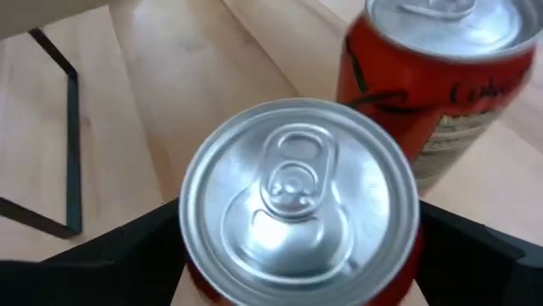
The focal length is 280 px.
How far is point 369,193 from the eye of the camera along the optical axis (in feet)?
0.24

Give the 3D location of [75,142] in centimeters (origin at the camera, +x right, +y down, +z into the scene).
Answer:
(-18.0, -1.1, 25.5)

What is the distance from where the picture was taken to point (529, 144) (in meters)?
0.20

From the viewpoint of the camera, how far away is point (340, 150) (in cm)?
7.9

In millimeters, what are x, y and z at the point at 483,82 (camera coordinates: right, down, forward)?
(66, -22, 83)

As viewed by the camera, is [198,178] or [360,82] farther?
[360,82]

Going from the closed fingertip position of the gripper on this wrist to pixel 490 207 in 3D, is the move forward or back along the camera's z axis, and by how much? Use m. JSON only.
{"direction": "forward", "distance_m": 0.066}

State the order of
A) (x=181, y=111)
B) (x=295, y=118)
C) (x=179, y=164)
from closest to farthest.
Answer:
(x=295, y=118)
(x=179, y=164)
(x=181, y=111)

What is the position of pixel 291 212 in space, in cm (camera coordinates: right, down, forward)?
(0.6, 1.5, 7.0)

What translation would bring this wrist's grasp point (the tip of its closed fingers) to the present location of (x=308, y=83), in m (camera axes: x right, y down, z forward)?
(0.027, -0.084, 0.147)

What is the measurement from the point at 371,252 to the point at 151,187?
0.19m

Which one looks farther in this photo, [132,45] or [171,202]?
[132,45]

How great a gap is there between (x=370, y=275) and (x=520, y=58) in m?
0.08

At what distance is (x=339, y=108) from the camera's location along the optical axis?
0.276 feet

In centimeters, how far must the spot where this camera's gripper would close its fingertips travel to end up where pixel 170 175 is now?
14.2

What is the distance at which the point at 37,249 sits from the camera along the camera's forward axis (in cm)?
20.0

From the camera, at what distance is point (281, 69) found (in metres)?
0.27

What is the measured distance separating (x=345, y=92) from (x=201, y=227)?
3.22 inches

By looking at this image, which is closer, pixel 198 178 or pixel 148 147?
pixel 198 178

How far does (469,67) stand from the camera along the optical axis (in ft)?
0.27

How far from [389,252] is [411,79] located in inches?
2.19

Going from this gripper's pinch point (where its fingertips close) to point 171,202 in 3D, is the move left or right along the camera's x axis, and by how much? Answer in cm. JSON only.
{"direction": "left", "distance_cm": 4.3}

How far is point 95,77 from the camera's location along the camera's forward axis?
309mm

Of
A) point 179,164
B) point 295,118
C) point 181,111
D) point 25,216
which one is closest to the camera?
point 295,118

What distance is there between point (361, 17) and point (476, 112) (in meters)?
0.05

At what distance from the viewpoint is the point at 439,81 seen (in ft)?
0.28

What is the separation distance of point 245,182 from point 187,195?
1.6 centimetres
